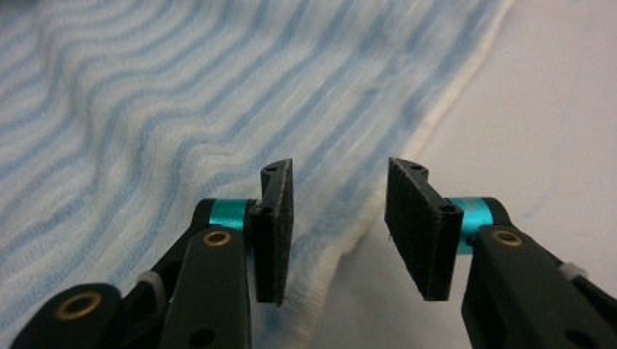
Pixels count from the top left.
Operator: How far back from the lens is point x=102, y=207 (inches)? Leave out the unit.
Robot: 4.1
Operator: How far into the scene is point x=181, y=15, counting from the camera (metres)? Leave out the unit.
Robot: 0.178
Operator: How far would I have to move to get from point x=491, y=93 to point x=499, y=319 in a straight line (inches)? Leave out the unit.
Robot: 4.4
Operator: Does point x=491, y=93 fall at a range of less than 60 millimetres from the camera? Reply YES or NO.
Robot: NO
